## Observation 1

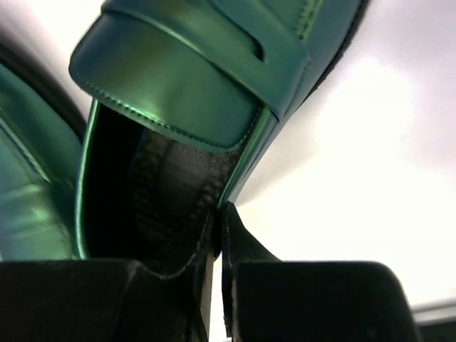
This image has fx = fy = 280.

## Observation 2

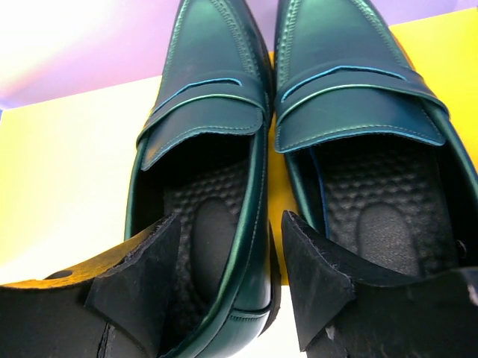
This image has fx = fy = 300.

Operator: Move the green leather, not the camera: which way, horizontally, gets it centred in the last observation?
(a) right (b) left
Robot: (b) left
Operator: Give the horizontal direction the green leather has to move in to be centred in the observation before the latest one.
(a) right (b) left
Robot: (a) right
